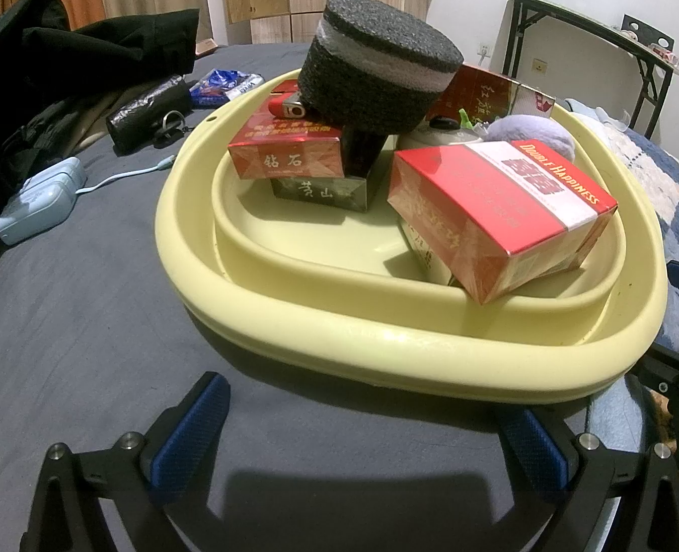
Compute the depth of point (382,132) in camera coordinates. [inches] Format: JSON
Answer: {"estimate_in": 4.4}
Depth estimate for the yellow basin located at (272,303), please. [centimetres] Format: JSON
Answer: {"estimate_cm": 7.6}
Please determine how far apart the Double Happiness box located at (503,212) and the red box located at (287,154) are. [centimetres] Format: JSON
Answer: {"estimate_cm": 8.4}
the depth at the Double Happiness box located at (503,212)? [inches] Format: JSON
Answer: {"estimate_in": 2.9}
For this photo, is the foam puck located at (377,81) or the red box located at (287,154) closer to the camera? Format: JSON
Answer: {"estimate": "foam puck"}
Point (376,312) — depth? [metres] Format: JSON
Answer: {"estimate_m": 0.089}
